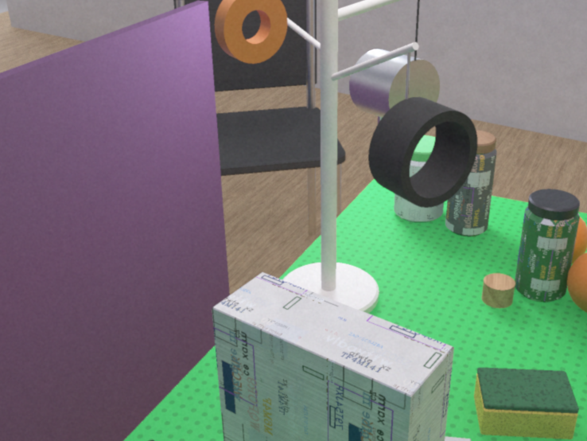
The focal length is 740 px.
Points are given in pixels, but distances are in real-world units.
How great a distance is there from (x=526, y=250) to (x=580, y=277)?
68 millimetres

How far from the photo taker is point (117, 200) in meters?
1.17

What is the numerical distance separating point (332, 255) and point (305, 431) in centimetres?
37.6

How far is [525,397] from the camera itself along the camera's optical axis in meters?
0.71

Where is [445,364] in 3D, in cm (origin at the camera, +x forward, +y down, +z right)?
(50.5, 9.8, 10.4)

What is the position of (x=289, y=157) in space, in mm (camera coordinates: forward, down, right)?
(2018, -172, -12)

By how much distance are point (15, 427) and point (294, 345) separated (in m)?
0.71

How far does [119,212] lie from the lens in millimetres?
1178

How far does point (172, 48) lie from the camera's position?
3.987ft

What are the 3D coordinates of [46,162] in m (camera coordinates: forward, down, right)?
(1.012, -0.079, -0.339)

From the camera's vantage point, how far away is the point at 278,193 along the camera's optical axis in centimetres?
286.5

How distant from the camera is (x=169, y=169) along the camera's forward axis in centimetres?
127.9

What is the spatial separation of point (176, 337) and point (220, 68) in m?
1.09

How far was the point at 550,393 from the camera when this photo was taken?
28.31 inches

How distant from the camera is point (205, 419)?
2.468 ft

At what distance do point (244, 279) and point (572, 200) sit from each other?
1.54m

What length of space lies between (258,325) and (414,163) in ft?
1.92

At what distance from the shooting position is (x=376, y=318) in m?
0.54
